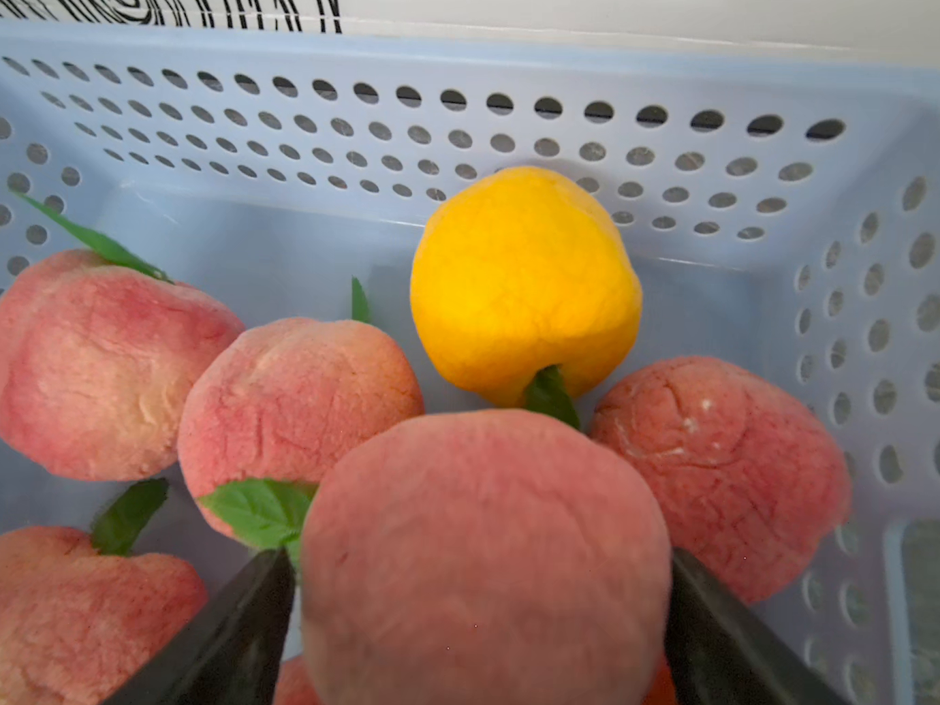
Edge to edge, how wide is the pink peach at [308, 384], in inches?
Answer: 2.4
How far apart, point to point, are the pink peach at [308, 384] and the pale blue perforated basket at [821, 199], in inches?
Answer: 6.2
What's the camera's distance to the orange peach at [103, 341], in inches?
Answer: 5.0
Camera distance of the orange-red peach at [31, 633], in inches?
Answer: 4.4
